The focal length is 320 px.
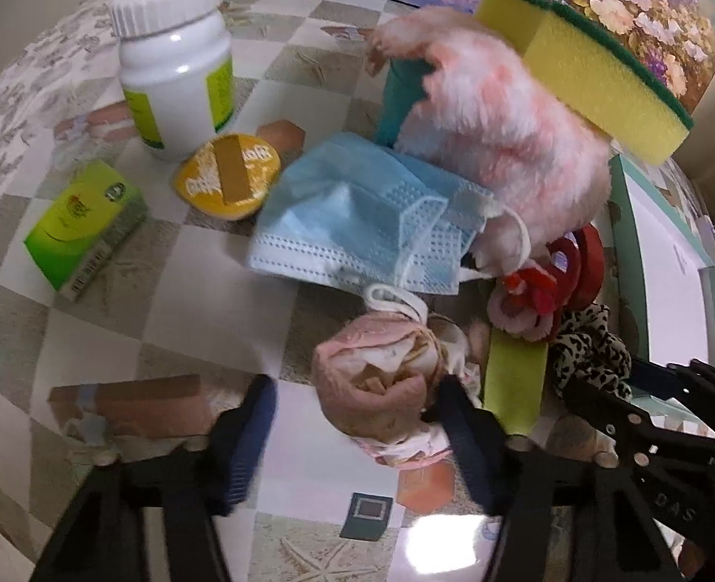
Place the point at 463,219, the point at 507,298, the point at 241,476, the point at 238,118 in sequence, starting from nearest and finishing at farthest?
the point at 241,476, the point at 463,219, the point at 507,298, the point at 238,118

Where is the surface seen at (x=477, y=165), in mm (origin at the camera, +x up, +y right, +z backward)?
(40, 38, -92)

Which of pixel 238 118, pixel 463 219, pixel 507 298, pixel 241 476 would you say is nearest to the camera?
pixel 241 476

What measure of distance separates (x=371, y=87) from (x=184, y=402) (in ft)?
0.751

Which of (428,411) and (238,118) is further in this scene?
(238,118)

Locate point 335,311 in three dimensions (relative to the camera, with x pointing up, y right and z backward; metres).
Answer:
(-0.009, -0.010, -0.145)

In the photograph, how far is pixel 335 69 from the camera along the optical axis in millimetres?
202

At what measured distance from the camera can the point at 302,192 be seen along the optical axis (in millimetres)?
120

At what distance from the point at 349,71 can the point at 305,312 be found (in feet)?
0.614

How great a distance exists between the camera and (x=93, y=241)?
0.110m

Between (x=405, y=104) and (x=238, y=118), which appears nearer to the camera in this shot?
(x=405, y=104)

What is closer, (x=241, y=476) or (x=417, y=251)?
(x=241, y=476)

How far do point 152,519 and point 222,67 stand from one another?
0.212m

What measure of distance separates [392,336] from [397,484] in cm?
7.8

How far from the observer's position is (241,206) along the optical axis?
136 millimetres

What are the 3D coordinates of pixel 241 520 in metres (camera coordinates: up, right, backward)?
(-0.100, -0.051, -0.107)

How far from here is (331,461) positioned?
125 millimetres

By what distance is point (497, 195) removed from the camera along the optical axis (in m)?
0.093

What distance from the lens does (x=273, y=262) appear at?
0.121m

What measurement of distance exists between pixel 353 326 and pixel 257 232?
2.18 inches

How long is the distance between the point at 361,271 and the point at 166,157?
0.423ft

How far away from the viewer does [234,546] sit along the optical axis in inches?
4.03

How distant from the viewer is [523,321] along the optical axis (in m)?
0.122
